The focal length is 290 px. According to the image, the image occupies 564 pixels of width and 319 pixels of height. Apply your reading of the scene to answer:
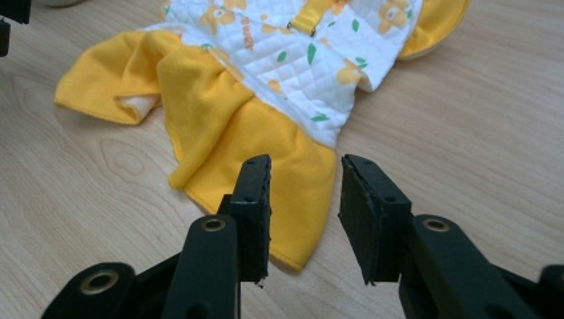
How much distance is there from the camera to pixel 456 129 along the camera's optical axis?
0.193 metres

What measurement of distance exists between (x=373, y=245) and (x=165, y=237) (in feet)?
0.401

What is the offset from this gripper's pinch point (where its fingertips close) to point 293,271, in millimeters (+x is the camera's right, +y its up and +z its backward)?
(-3, -50, -33)

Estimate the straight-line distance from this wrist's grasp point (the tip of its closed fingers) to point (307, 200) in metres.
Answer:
0.037

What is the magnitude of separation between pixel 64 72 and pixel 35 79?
0.89 inches

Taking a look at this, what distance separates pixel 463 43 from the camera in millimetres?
246

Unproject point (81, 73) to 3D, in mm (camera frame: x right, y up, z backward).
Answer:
(-139, 60, -200)

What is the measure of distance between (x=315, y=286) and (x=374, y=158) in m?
0.086

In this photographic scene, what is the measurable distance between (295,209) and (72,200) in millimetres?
136

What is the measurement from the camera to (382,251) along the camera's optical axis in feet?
0.245

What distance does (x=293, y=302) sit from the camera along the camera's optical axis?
0.137 metres

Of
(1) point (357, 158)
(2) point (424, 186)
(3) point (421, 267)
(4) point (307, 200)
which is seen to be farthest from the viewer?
(2) point (424, 186)

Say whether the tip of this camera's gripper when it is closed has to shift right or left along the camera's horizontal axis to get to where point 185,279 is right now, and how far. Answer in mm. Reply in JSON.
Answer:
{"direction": "left", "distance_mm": 27}

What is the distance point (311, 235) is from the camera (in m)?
0.145

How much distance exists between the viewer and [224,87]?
15.7 centimetres

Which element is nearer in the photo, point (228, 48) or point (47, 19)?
point (228, 48)

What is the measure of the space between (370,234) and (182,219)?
119 millimetres

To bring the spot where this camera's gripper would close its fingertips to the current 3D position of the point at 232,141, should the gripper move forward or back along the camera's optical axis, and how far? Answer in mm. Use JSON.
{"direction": "forward", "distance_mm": 47}

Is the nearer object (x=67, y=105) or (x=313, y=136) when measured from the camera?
(x=313, y=136)

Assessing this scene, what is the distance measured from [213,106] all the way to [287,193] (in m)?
0.061

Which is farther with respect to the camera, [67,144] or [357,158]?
[67,144]

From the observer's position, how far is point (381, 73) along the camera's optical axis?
213 mm

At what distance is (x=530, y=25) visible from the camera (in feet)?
0.842

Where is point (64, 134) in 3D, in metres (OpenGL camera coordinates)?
(-0.154, 0.017, -0.203)

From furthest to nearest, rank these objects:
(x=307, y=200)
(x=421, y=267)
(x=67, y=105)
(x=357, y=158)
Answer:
(x=67, y=105), (x=307, y=200), (x=357, y=158), (x=421, y=267)

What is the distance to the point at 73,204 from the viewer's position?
17.2 centimetres

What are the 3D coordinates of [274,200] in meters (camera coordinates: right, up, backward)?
(-0.004, -0.021, -0.150)
